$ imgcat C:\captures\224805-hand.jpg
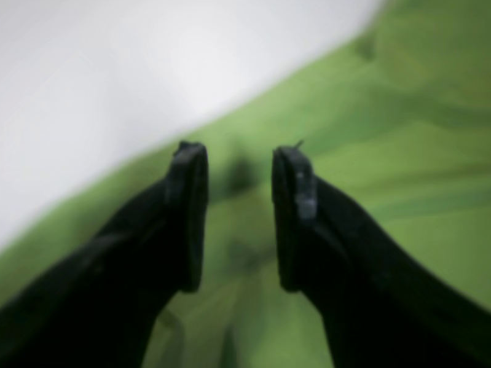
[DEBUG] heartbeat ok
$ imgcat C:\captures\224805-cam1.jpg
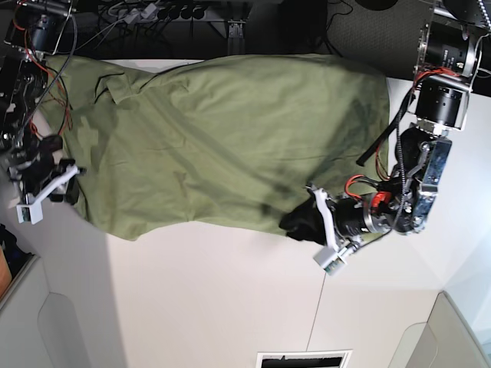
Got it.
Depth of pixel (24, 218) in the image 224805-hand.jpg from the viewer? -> 16.9cm.
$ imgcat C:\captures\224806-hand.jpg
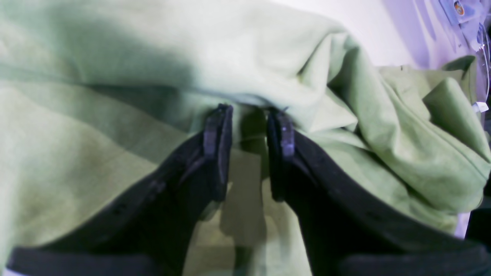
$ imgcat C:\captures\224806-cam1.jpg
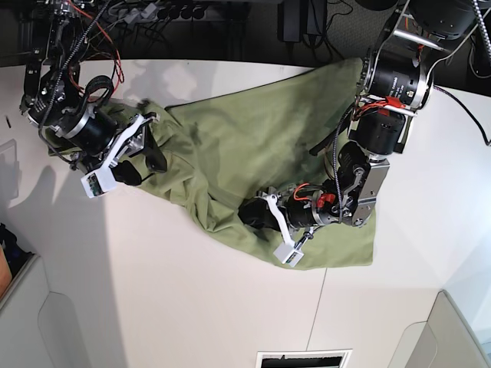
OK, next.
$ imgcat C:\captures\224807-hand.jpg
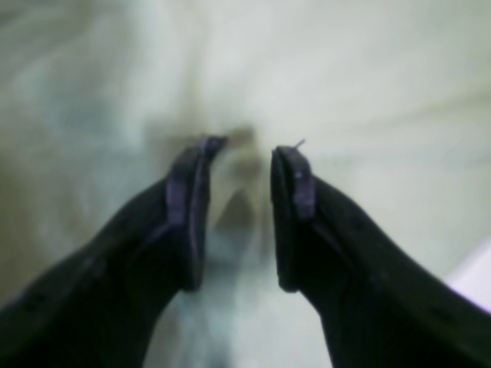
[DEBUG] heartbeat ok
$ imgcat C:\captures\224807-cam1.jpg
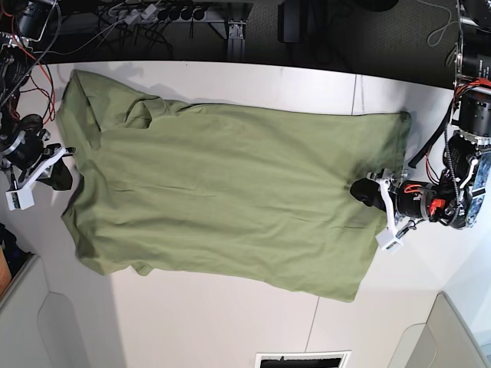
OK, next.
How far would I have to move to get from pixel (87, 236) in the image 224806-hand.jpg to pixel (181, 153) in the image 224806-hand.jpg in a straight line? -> 3.8cm.
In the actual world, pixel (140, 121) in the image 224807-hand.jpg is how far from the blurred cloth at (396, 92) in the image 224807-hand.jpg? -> 12.0cm.
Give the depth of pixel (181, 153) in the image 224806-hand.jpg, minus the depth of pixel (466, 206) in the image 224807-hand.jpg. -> -10.8cm.
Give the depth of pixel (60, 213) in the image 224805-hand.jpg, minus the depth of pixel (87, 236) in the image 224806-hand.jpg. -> 12.0cm.
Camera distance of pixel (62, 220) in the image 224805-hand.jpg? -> 17.0cm.
